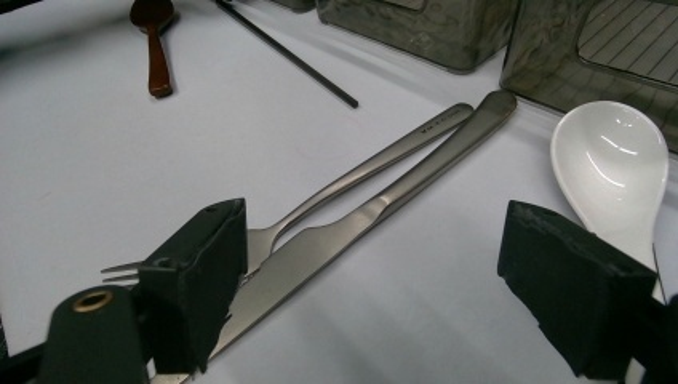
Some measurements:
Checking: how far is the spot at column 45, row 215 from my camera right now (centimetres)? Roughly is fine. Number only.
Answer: 19
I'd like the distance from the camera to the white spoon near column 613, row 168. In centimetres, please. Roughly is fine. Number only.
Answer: 15
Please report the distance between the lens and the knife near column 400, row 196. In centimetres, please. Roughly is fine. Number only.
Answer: 16
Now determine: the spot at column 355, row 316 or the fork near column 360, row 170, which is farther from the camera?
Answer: fork near column 360, row 170
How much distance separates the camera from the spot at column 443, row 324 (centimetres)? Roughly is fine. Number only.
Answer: 12
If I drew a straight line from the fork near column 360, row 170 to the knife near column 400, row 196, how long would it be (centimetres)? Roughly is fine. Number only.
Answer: 3
